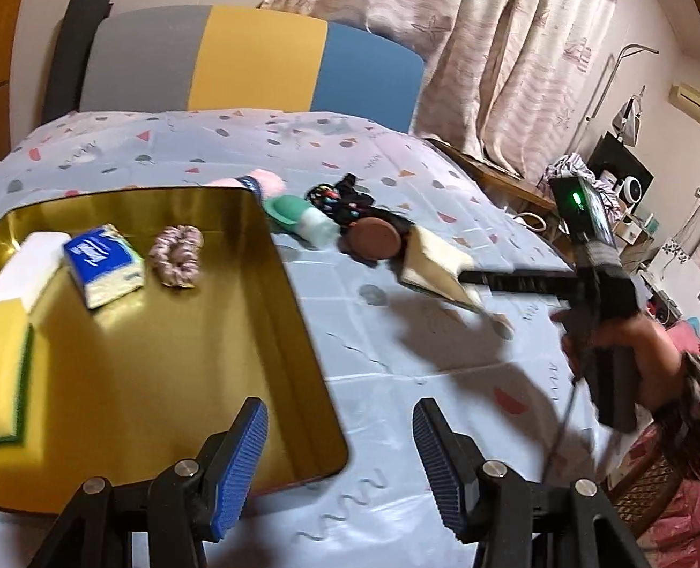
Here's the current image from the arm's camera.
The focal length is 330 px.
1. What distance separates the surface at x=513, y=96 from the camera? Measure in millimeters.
1128mm.
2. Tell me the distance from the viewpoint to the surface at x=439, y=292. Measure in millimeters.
362mm.
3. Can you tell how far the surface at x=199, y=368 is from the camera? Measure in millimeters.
198mm.
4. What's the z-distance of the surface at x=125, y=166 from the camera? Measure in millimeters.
396mm.
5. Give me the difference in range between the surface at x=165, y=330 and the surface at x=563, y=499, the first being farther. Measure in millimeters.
152mm.
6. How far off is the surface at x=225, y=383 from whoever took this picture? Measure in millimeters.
197mm.
